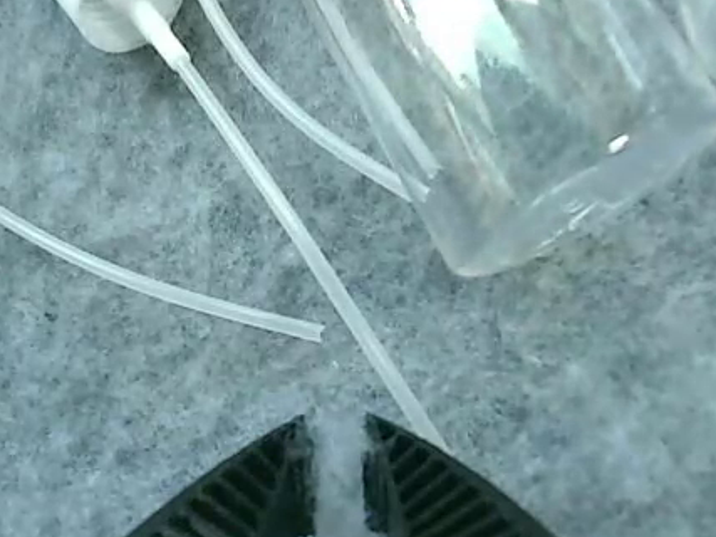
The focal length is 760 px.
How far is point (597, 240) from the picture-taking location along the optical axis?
0.418ft

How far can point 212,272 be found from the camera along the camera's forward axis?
144mm

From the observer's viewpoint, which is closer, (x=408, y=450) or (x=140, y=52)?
(x=408, y=450)

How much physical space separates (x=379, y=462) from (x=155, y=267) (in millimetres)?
61

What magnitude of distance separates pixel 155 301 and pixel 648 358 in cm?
9.0

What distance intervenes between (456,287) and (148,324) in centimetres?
6.0

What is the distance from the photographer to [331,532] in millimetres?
134

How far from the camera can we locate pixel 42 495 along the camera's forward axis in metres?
0.15

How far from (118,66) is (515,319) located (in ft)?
0.30

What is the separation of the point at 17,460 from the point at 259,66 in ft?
0.30

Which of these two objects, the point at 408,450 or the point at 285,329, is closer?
the point at 408,450

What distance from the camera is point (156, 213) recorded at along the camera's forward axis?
0.486ft

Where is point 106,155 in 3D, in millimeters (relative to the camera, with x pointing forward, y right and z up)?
(152, -50, 22)

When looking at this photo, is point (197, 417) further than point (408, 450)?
Yes

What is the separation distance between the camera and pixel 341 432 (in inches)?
5.33

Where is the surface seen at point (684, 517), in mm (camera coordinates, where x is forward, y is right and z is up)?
(120, 52, -40)

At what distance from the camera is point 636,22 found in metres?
0.13

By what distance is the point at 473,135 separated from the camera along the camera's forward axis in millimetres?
132

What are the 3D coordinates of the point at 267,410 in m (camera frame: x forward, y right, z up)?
(0.139, -0.017, -0.026)

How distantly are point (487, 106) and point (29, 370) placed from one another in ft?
0.34

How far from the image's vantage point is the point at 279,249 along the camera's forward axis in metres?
0.14
